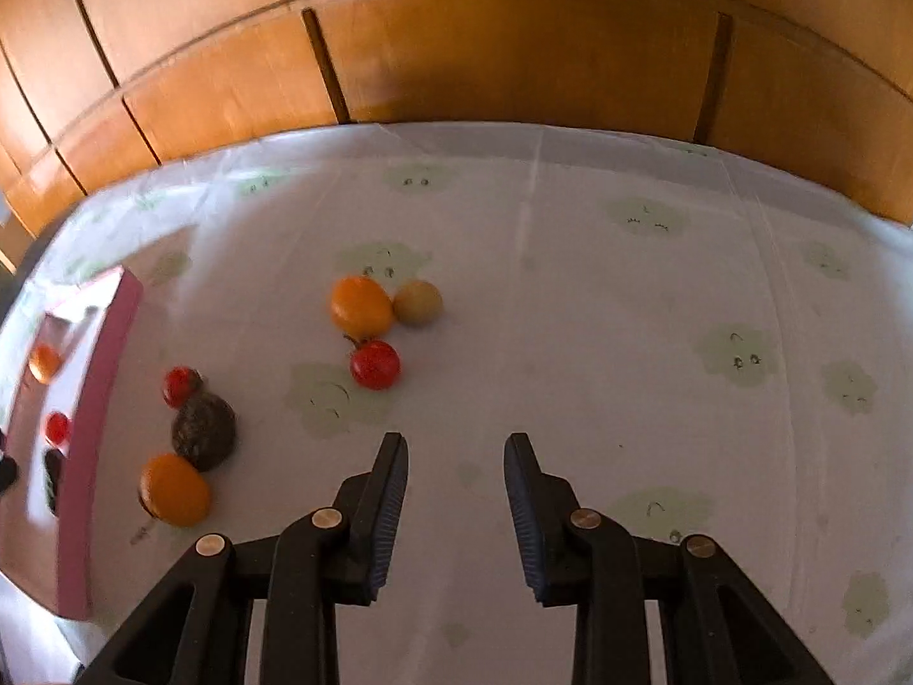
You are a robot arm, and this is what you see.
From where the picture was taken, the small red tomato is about 19.2 cm away.
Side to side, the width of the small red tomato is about 2.6 cm.
